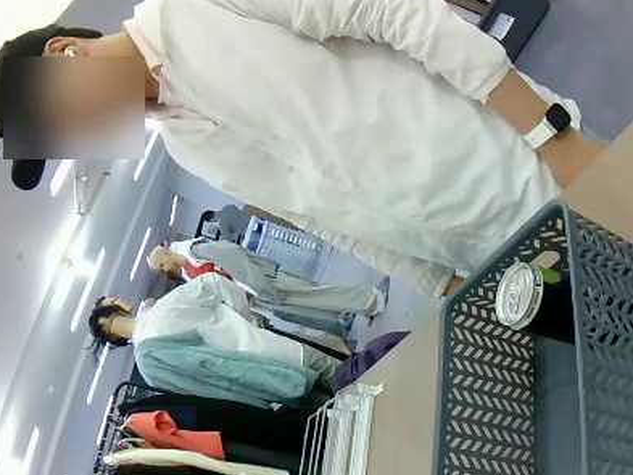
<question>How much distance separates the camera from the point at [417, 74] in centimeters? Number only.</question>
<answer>69.5</answer>
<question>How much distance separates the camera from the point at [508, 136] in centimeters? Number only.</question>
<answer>69.4</answer>
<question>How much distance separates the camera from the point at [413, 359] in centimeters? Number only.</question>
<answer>78.9</answer>
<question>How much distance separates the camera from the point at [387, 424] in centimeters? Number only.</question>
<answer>80.6</answer>
